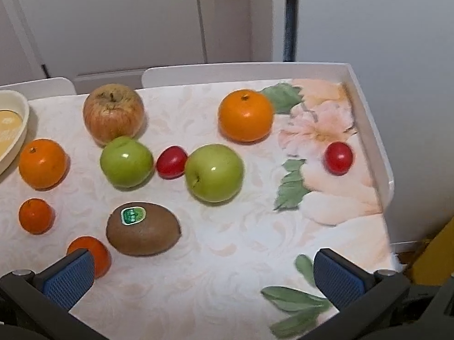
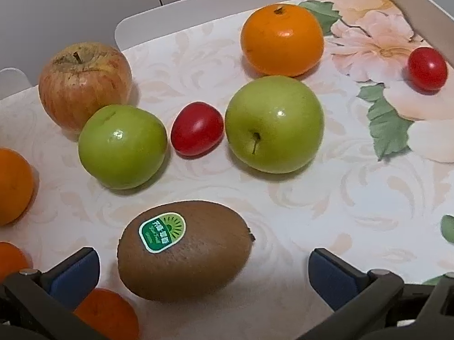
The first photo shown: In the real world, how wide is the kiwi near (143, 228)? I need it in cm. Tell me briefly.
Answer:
Something like 6.7 cm.
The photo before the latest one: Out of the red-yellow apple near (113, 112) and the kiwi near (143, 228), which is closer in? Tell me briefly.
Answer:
I'd say the kiwi.
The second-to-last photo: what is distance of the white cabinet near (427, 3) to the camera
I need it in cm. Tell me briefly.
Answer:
I'd say 38.2 cm.
